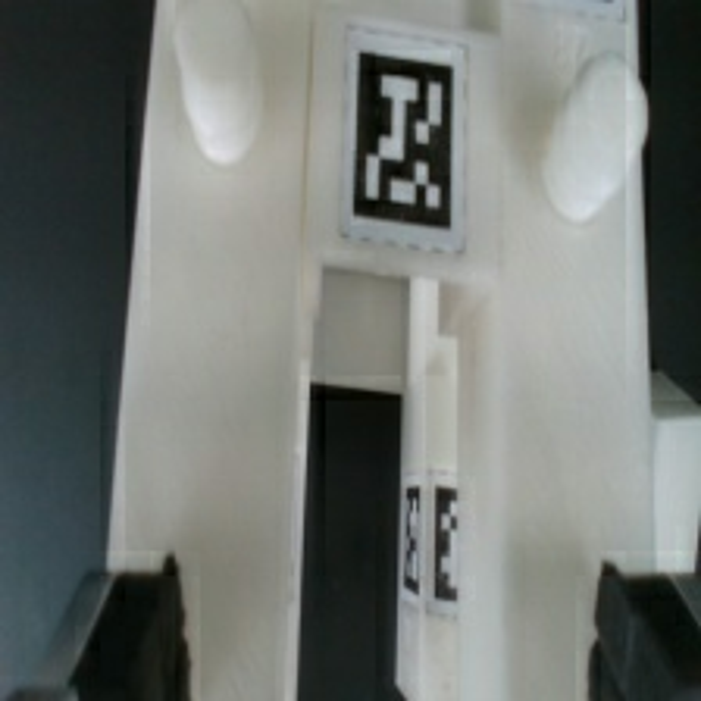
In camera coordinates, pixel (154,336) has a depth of 9 cm.
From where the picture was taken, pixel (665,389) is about 20 cm away.
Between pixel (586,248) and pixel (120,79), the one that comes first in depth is pixel (586,248).
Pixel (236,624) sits 8 cm from the camera.
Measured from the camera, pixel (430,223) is 10 cm away.
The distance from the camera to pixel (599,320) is 9 cm.
